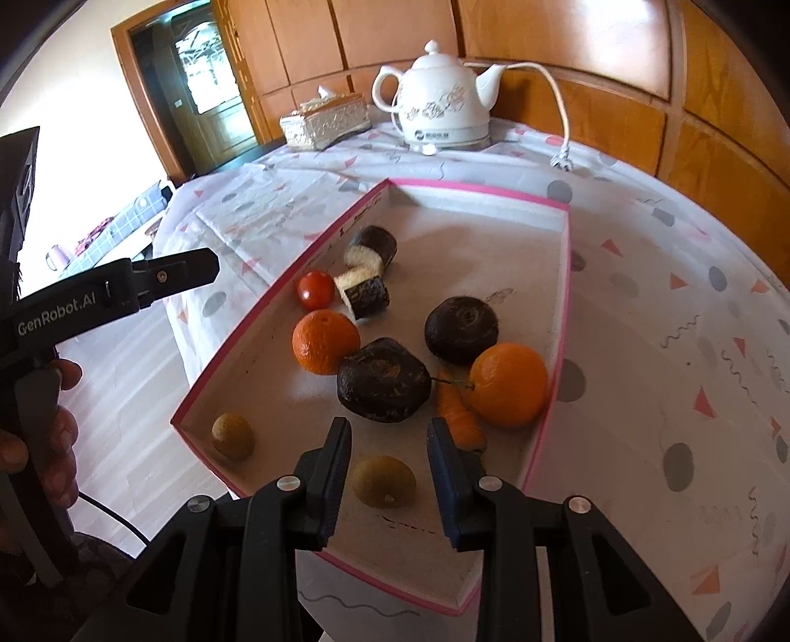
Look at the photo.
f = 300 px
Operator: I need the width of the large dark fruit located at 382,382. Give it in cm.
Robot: 4.3
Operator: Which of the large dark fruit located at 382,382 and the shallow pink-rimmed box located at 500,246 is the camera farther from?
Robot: shallow pink-rimmed box
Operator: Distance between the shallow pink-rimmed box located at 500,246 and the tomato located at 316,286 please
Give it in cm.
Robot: 15.0
